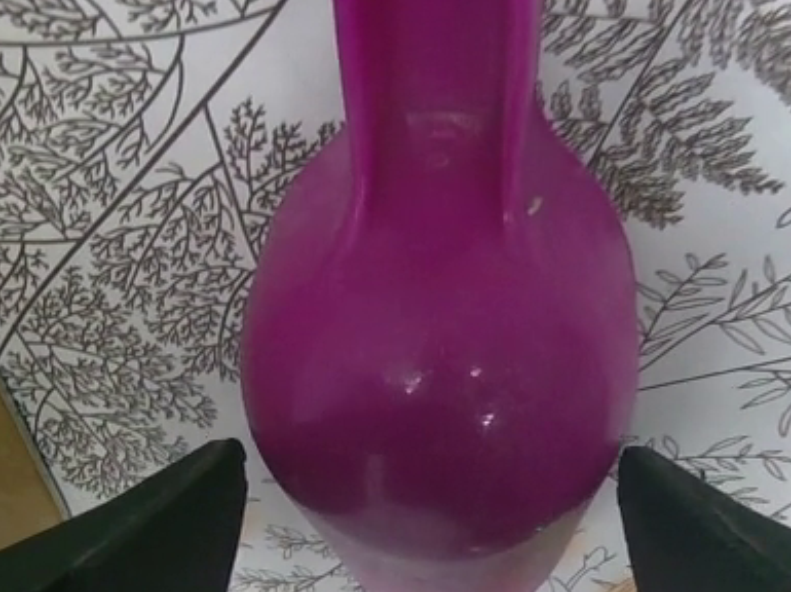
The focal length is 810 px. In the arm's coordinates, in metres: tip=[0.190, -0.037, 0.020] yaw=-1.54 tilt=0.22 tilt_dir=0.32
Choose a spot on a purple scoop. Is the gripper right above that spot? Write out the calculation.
Purple scoop: pixel (438, 375)
Going straight down, the gripper lands at: (430, 460)
Error right in the picture ~ 0.003 m
Error up in the picture ~ 0.040 m
Picture right, in the arm's axes = (cos(yaw), sin(yaw)) = (cos(-1.54), sin(-1.54)) = (0.031, -1.000)
Picture up, in the arm's axes = (-sin(yaw), cos(yaw)) = (1.000, 0.031)
Move = error right * picture right + error up * picture up = 0.003 * (0.031, -1.000) + 0.040 * (1.000, 0.031) = (0.040, -0.002) m
Goal = tip + move = (0.190, -0.037) + (0.040, -0.002) = (0.230, -0.039) m
Distance to move = sqrt(0.040**2 + (-0.002)**2) = 0.040 m
Lined up (within 0.02 m)? 0.040 >= 0.02, so no
